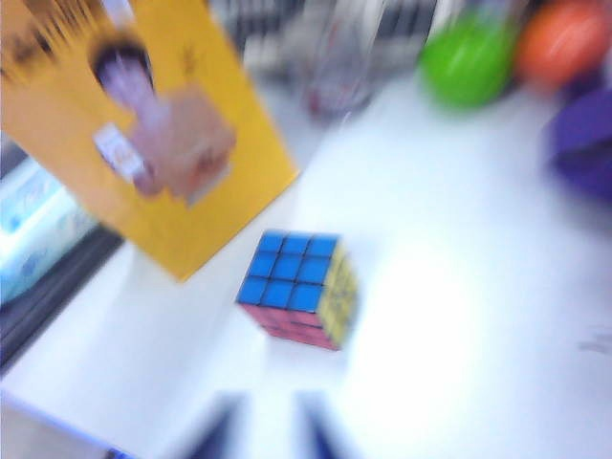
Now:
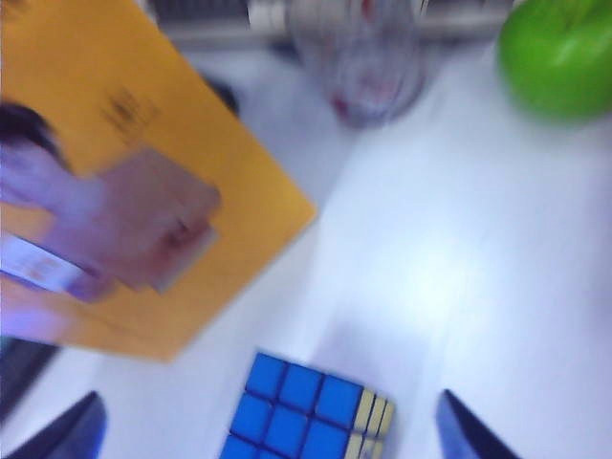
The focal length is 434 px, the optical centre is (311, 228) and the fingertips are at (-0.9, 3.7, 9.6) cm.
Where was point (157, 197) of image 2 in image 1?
[199, 127]
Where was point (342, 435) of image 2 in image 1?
[325, 261]
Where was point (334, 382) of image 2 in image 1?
[318, 237]
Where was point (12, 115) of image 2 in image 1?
[135, 44]
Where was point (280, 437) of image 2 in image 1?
[283, 270]
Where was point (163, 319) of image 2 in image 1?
[185, 236]
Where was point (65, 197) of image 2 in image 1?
[148, 110]
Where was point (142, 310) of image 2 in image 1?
[174, 220]
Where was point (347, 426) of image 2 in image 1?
[328, 256]
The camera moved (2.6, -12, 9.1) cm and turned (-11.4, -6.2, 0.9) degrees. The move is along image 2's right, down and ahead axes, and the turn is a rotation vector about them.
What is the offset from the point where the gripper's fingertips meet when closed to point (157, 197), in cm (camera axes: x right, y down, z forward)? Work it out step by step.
In image 1: (199, 127)
Lens distortion: small
Corrected for the turn = (199, 127) rotated by (11.4, 6.2, -0.9) degrees = (240, 35)
Parallax in y = 35 − 197 = -162 px
Pixels from centre = 35 − 228 = -193 px
Depth = (focal length × move down − pixels from centre × move ahead) ÷ parallax = (434 × (-12) − (-193) × 9.1) ÷ (-162) = (-5208 − (-1756.3)) ÷ (-162) = -3451.7 ÷ (-162) = 21.3 cm
Right of the camera = (x − centre x) × depth ÷ focal length = (157 − 311) × 21.3 ÷ 434 = -7.6 cm
Down from the camera = (y − centre y) × depth ÷ focal length = (197 − 228) × 21.3 ÷ 434 = -1.5 cm
Offset = (right, down, depth) − fingertips = (-7.6, -1.5, 21.3) − (-0.9, 3.7, 9.6) = (-6.7, -5.2, 11.7) cm
Between the fingers? no
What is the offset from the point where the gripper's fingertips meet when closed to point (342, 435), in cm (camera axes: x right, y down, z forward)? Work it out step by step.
In image 1: (325, 261)
Lens distortion: small
Corrected for the turn = (325, 261) rotated by (11.4, 6.2, -0.9) degrees = (373, 174)
Parallax in y = 174 − 435 = -261 px
Pixels from centre = 174 − 228 = -54 px
Depth = (focal length × move down − pixels from centre × move ahead) ÷ parallax = (434 × (-12) − (-54) × 9.1) ÷ (-261) = (-5208 − (-491.4)) ÷ (-261) = -4716.6 ÷ (-261) = 18.1 cm
Right of the camera = (x − centre x) × depth ÷ focal length = (342 − 311) × 18.1 ÷ 434 = 1.3 cm
Down from the camera = (y − centre y) × depth ÷ focal length = (435 − 228) × 18.1 ÷ 434 = 8.6 cm
Offset = (right, down, depth) − fingertips = (1.3, 8.6, 18.1) − (-0.9, 3.7, 9.6) = (2.2, 4.9, 8.5) cm
Between the fingers? no
